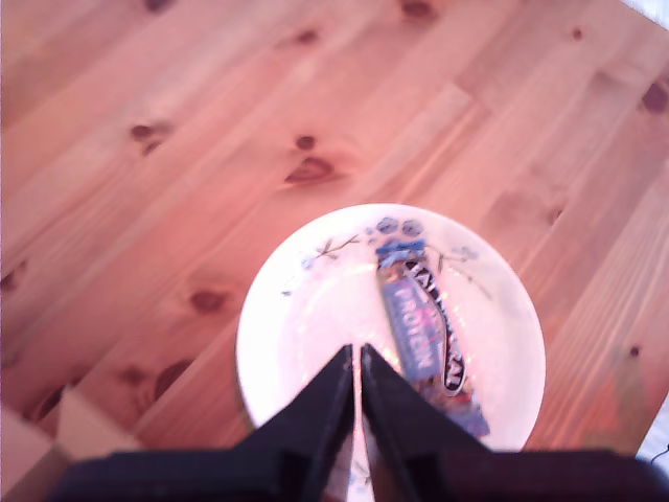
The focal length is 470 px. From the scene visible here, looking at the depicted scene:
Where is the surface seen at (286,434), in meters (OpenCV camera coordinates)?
(-0.010, 0.032, 0.084)

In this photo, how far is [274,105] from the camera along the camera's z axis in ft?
1.295

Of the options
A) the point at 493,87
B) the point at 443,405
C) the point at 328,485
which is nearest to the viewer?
the point at 328,485

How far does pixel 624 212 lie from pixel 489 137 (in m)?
0.124

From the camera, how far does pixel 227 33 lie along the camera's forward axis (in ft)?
1.362

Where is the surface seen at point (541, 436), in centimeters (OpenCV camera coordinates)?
(13.5, 12.1, 32.1)

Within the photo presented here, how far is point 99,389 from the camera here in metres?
0.310

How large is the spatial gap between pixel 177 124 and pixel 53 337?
0.182 m

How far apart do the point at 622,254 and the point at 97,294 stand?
0.393 metres

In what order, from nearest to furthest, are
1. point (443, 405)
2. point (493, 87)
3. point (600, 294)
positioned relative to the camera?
point (443, 405) < point (600, 294) < point (493, 87)

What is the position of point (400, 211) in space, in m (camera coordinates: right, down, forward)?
(0.041, -0.031, 0.329)

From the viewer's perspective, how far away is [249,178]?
14.58 inches

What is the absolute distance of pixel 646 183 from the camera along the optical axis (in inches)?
15.61

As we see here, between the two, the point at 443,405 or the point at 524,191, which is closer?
the point at 443,405

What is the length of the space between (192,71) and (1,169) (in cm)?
16.5

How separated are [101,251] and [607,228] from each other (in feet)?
1.270

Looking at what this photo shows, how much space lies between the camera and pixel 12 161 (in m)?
0.360

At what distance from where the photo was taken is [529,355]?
1.009 feet

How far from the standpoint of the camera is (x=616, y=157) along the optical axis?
403 millimetres

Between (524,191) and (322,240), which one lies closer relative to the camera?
(322,240)

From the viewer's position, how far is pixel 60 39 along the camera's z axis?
0.400 metres

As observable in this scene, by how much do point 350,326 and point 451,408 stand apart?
83 millimetres

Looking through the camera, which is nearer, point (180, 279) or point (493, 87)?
point (180, 279)
